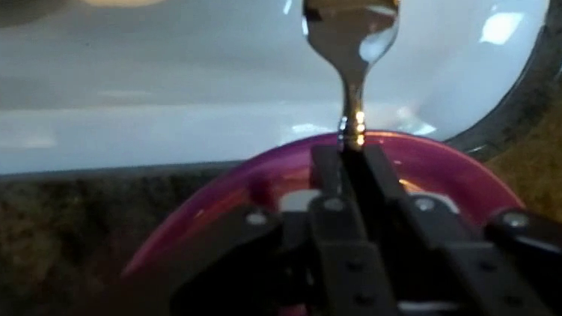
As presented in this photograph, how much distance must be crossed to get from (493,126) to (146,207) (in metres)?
0.148

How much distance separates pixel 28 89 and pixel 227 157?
19.6cm

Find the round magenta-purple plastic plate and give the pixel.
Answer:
[219, 204]

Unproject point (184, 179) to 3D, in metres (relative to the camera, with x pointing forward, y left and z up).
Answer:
(0.190, 0.034, -0.007)

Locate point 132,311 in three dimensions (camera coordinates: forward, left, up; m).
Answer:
(0.092, 0.025, -0.026)

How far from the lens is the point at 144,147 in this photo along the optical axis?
0.202 meters

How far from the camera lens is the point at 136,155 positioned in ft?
0.653

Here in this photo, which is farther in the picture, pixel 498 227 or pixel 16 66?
pixel 16 66

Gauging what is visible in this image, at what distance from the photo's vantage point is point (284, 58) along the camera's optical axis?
1.225 feet

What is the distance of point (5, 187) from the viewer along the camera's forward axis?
0.172 m

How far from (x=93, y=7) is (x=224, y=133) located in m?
0.211

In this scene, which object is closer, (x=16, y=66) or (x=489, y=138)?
(x=489, y=138)

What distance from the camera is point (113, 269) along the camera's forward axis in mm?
186

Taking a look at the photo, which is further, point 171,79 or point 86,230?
point 171,79

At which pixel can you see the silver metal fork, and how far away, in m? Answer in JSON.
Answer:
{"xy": [352, 29], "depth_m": 0.159}

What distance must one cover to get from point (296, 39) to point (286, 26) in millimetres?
13

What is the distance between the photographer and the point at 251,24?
1.247 feet

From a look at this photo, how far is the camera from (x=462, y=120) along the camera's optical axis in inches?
9.58

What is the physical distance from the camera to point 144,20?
1.231 feet

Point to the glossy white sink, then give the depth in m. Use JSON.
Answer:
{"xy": [152, 70], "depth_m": 0.362}
